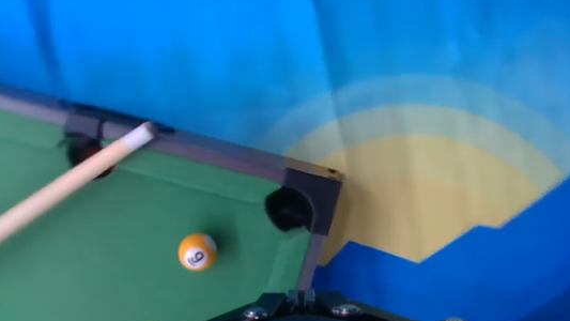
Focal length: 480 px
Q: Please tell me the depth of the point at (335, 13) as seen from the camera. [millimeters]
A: Around 377 mm.
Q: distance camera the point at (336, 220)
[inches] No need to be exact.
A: The camera is 16 in from the point at (336, 220).
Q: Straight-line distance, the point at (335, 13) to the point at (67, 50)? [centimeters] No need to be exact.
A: 22 cm
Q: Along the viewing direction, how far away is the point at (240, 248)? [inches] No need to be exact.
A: Its depth is about 14 in.
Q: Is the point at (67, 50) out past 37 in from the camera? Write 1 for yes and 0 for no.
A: 0
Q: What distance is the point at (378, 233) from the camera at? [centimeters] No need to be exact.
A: The point at (378, 233) sits about 39 cm away.
